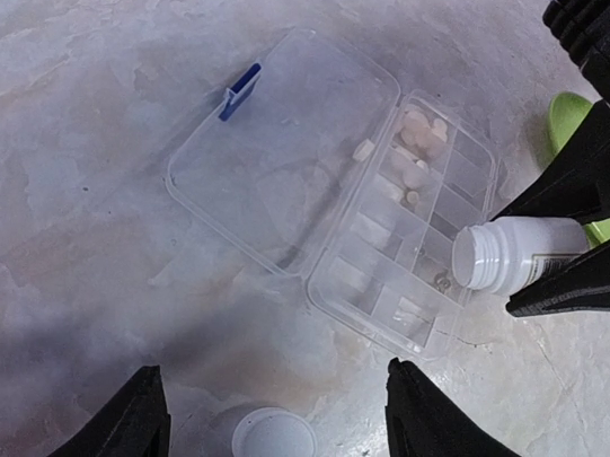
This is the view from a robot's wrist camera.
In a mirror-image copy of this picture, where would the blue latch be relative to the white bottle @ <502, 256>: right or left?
right
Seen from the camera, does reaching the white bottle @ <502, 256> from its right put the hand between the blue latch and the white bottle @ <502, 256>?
no
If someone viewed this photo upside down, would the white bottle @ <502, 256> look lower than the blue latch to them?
no
